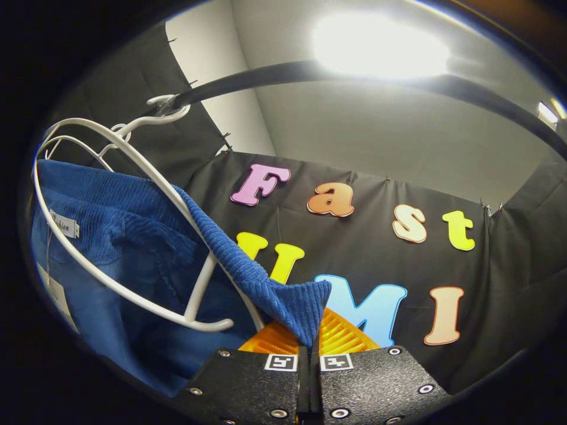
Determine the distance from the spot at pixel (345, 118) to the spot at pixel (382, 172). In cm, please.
about 102.1cm
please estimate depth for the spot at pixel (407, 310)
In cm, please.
about 50.0cm
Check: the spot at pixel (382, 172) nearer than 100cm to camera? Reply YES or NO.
NO
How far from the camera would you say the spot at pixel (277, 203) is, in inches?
about 39.2in
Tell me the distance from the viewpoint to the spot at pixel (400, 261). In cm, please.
about 65.4cm
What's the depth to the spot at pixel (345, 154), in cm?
about 232.5cm
